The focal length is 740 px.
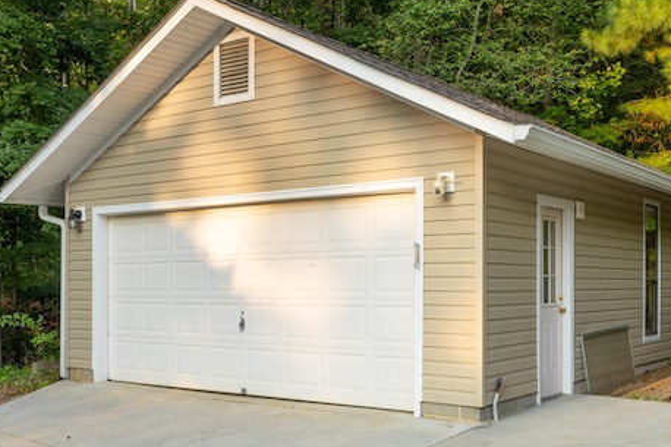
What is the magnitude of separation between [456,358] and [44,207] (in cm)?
642

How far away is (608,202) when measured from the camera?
8.42 meters

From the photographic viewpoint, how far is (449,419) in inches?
246

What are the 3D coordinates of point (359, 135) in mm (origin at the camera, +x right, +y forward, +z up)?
(231, 6971, 831)

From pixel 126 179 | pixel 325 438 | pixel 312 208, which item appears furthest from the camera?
pixel 126 179

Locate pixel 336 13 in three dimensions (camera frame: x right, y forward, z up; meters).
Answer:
(0.02, 17.25, 4.88)

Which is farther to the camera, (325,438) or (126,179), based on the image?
(126,179)

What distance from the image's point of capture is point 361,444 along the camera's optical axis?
5681 millimetres

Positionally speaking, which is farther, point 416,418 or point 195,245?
point 195,245

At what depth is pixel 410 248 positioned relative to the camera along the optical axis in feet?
21.9

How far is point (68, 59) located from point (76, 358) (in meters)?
6.93

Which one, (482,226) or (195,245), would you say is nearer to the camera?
(482,226)

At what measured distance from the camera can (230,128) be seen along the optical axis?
26.3ft

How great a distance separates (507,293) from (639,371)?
3.50m

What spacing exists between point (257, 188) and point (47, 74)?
780 cm

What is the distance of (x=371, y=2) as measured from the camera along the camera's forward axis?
56.7 feet

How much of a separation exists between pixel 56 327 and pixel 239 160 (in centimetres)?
937

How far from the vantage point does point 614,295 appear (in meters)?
8.50

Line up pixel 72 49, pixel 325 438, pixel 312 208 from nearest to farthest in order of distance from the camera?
pixel 325 438, pixel 312 208, pixel 72 49

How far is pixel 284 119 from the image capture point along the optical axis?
754 centimetres

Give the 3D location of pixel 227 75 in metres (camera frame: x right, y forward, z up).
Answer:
(-1.16, 8.06, 1.60)

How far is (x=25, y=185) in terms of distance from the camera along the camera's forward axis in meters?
9.53

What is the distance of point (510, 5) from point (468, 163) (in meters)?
9.63
